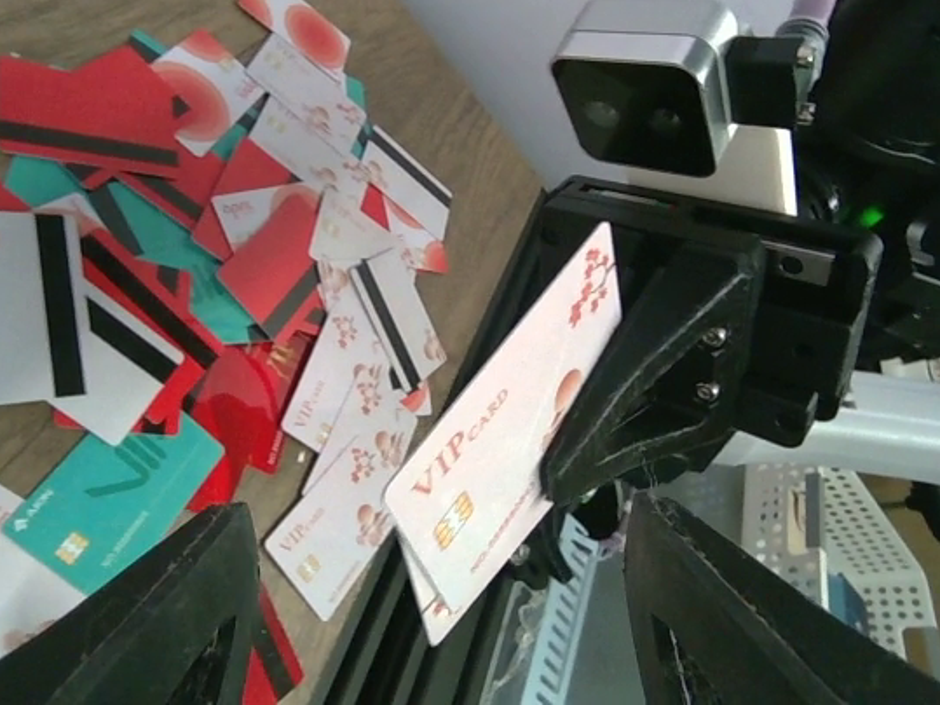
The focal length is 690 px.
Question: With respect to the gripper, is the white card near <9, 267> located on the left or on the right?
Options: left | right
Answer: left

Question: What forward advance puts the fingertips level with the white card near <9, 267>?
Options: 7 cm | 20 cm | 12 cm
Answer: 20 cm

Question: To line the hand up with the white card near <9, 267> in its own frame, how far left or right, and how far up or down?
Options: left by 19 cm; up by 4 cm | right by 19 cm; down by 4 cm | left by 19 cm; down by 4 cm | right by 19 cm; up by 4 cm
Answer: left by 19 cm; down by 4 cm

